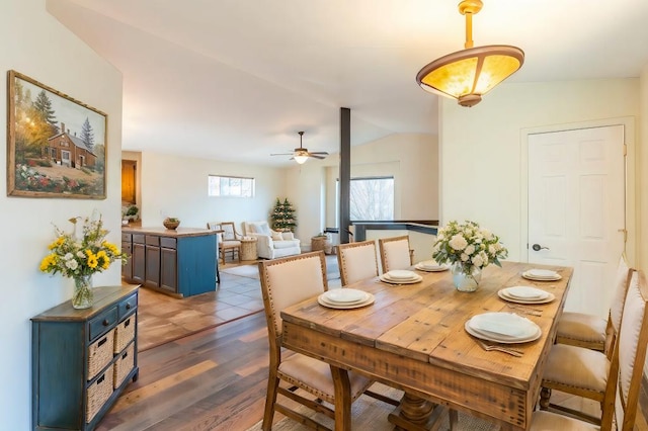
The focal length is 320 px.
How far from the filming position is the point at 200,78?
3809 mm

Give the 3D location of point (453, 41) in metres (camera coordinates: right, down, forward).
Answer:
(0.98, -1.32, 2.45)

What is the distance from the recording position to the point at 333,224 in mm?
9312

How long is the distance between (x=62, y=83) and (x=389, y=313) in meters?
2.42

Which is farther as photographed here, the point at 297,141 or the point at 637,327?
the point at 297,141

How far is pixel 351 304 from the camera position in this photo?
155cm

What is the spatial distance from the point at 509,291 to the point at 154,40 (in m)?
3.50

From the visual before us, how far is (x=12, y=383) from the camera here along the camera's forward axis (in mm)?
1691

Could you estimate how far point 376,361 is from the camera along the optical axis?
1208 mm

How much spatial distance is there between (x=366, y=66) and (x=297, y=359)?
2671 millimetres

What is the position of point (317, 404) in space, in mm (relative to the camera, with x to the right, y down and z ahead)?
(-33, 960, 1637)

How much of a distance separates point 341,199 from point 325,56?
2.52 metres

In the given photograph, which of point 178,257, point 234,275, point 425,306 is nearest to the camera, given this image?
point 425,306

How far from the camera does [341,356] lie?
129cm

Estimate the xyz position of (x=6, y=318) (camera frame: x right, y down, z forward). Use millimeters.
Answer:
(-1627, 527, 1650)

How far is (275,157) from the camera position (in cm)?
851

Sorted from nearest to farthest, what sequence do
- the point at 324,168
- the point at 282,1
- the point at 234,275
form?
the point at 282,1 < the point at 234,275 < the point at 324,168

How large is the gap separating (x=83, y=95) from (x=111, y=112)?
37 cm

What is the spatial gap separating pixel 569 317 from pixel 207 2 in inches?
131

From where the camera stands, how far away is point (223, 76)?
3.79 metres

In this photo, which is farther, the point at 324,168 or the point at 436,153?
the point at 324,168

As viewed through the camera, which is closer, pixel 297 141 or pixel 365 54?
pixel 365 54

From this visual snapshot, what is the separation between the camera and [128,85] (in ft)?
12.5
